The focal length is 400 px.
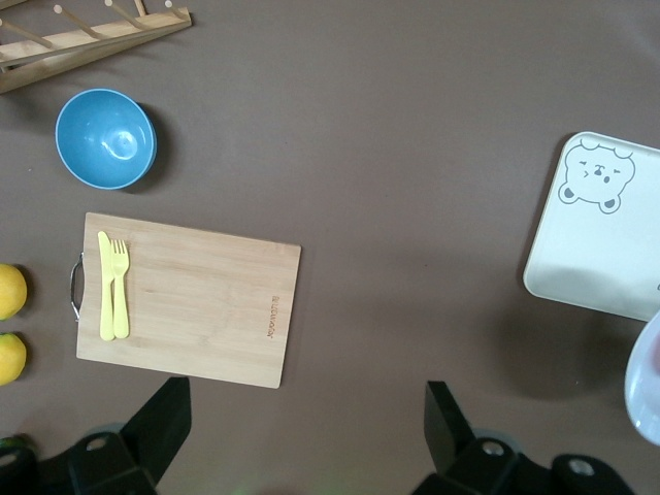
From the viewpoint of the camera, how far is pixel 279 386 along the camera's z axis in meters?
0.666

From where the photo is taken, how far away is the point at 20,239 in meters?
0.616

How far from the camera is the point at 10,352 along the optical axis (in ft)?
2.004

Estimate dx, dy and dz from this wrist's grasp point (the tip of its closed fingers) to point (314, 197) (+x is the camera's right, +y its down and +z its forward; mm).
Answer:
(-19, -147, 456)

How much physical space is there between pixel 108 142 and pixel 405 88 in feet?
1.466

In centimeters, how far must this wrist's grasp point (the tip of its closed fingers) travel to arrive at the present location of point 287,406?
55.0

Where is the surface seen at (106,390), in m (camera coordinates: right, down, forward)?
(-0.377, 0.230, 0.659)

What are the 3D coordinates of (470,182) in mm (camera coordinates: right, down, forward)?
(215, -109, 624)

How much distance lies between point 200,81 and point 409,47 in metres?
0.314

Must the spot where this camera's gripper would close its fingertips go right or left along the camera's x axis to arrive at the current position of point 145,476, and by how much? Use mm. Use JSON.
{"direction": "left", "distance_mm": 31}

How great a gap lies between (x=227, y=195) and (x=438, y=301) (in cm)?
37.7

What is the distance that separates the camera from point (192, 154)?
23.82 inches

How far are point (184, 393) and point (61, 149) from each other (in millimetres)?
548

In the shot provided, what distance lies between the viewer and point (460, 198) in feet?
2.060

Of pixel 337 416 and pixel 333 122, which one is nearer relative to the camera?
pixel 333 122

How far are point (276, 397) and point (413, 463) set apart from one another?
0.268 metres

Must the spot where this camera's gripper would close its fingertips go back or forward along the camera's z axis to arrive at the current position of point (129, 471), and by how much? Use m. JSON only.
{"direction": "back", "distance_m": 0.075}

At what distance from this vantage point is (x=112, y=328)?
62.5 centimetres

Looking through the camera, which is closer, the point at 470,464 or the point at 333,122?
the point at 470,464

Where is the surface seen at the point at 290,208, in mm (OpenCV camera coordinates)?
(-67, -67, 622)

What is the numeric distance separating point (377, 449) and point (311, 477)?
0.127m

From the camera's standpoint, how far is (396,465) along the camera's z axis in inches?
27.45

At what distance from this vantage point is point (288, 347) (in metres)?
0.656

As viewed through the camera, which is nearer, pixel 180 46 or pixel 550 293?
pixel 180 46

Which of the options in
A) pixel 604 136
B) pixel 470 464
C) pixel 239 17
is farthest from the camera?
pixel 604 136

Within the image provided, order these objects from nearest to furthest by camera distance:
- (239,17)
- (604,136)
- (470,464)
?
(470,464) → (239,17) → (604,136)

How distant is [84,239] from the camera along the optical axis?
617 mm
